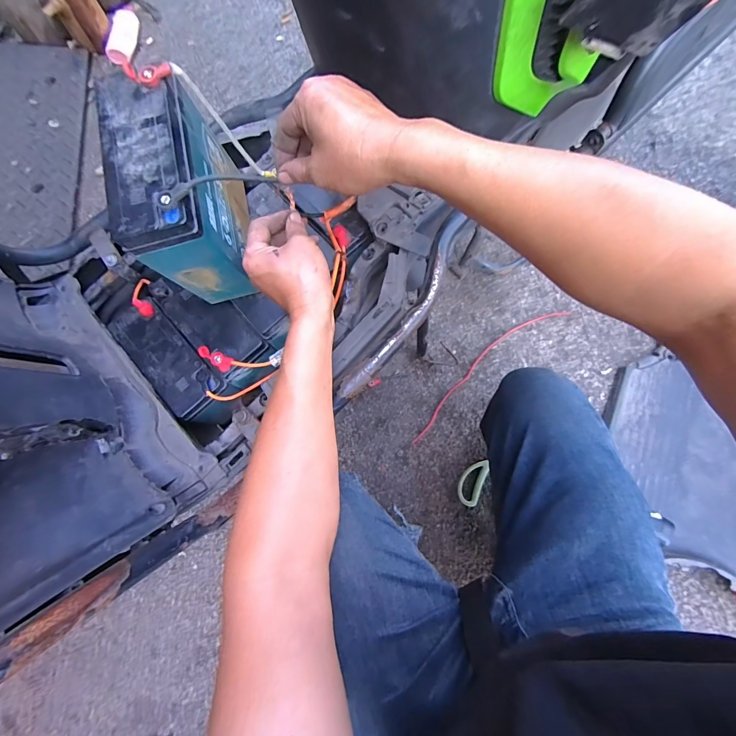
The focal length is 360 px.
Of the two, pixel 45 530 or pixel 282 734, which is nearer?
pixel 282 734

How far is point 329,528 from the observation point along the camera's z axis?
0.300 m

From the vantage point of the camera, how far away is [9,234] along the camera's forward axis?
855 millimetres

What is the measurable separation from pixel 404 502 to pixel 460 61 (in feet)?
2.244

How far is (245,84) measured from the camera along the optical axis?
1.032 m

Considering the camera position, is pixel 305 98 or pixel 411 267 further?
pixel 411 267

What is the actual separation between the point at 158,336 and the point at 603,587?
2.057 feet

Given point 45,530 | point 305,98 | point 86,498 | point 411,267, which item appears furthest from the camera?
point 411,267

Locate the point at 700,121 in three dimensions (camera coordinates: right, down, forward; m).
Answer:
(0.847, -0.628, 0.912)

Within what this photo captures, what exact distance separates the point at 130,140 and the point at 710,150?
1254 millimetres

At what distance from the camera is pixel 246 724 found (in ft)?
0.610

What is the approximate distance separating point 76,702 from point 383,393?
33.10 inches

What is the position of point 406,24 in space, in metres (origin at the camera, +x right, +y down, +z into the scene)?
(0.030, -0.264, 0.275)

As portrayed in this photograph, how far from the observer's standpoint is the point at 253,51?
41.86 inches

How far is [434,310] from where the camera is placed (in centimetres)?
81.7

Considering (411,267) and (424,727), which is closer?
(424,727)

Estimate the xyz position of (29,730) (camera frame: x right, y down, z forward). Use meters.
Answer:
(-0.650, 0.696, 0.687)

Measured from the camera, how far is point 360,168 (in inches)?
10.68

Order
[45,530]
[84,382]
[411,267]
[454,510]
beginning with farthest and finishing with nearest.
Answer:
[454,510], [411,267], [84,382], [45,530]

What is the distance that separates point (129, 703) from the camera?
68.2cm

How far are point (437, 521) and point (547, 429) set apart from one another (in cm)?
33.6

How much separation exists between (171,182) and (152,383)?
0.879 feet

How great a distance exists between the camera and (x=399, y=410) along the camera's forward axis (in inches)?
30.65
